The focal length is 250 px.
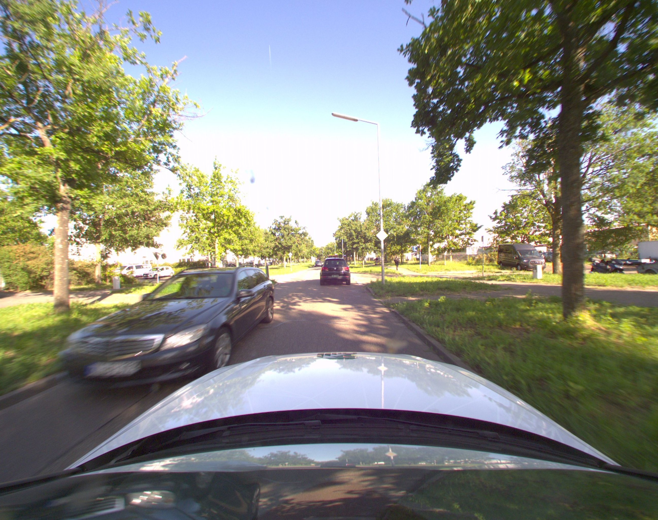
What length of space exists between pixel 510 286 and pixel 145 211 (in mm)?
22961

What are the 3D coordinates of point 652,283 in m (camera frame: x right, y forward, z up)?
(11.39, 8.79, -0.89)

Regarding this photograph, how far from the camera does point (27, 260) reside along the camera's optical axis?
580 inches

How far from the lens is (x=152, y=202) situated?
1830 centimetres

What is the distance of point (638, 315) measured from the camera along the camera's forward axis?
15.2 ft

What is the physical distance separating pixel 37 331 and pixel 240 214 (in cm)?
1228

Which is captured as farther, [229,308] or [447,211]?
[447,211]

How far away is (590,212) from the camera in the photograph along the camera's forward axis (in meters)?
11.0

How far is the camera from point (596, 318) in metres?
4.41

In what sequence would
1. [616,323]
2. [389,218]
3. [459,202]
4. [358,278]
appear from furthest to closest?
[389,218], [459,202], [358,278], [616,323]

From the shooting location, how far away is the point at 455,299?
7073 mm

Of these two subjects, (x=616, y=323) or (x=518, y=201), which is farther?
(x=518, y=201)

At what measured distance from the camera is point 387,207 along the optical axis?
171 feet

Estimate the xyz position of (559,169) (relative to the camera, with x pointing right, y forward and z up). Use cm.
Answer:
(398, 433, 154)

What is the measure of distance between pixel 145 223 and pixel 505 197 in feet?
81.4

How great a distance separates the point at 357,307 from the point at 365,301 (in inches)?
50.4

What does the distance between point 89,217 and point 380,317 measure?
901 inches

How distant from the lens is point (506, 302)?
6076 millimetres

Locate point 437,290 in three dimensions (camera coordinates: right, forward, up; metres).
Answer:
(4.00, 9.50, -1.22)

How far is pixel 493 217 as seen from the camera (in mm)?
32274

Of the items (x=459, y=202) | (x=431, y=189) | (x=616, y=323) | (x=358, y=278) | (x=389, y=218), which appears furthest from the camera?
(x=389, y=218)

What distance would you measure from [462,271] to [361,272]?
10285 millimetres

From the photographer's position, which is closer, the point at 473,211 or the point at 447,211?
the point at 447,211
